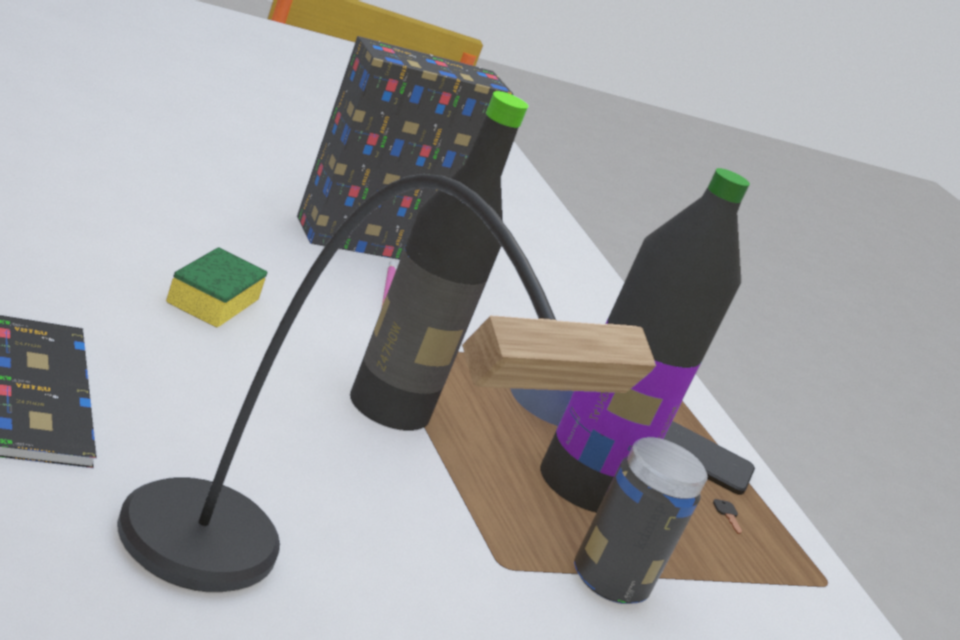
Input: How far is the bottle @ column 437, row 285 from me, looking through this camera? A rough figure will do.
Output: 1.1 meters
Input: How far off is the spot at pixel column 391, row 245 from the bottle @ column 437, row 285? A rough figure will do.
Output: 0.4 meters
Input: More than 0.8 meters between the camera and the key @ column 727, row 512? Return a boolean.
Output: true
Input: In terms of distance to the camera, which is greater: the spot at pixel column 14, row 437 or the spot at pixel column 713, row 342?
Output: the spot at pixel column 713, row 342
Input: which of the spot at pixel column 364, row 96 and the jar @ column 640, row 521 does the camera see from farther away
Output: the spot at pixel column 364, row 96
Input: Range to the spot at pixel column 391, row 245? A rough figure will do.
Output: 1.5 meters
Input: Compare the spot at pixel column 651, row 117 with the spot at pixel column 702, row 482: which one is closer to the camera?
Output: the spot at pixel column 702, row 482
Input: camera to the spot at pixel column 591, row 489 distance pls
A rough figure will do.
Output: 1.2 meters
